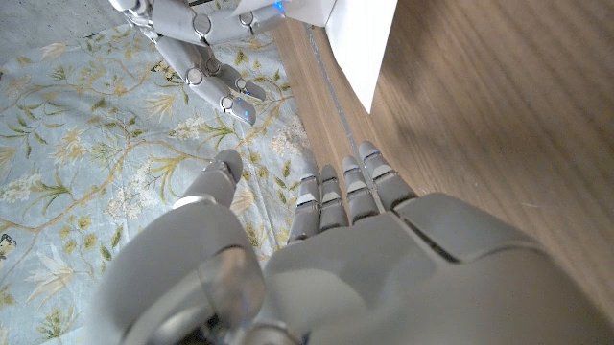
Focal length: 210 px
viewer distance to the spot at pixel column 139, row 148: 0.574 m.
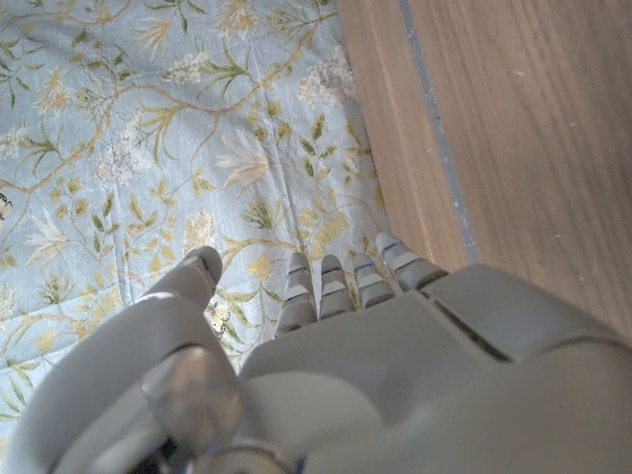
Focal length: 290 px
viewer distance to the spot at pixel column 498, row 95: 0.188 m.
